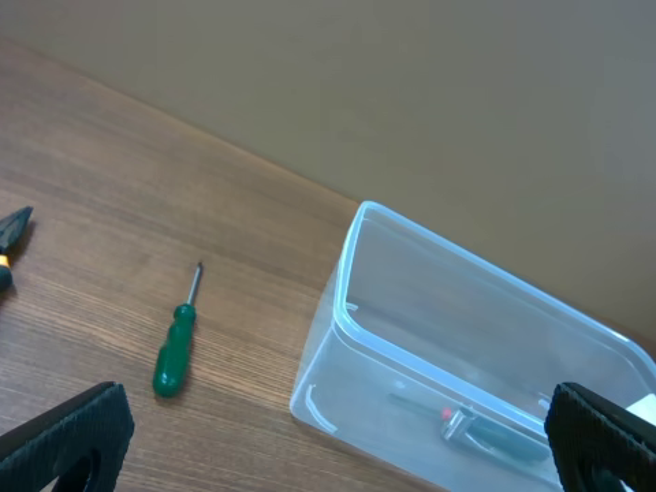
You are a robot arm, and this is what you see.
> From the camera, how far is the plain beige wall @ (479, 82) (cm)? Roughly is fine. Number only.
55
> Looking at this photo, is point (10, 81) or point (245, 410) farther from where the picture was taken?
point (10, 81)
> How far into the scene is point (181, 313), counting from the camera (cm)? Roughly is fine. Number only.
31
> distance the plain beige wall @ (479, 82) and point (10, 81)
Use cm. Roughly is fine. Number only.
53
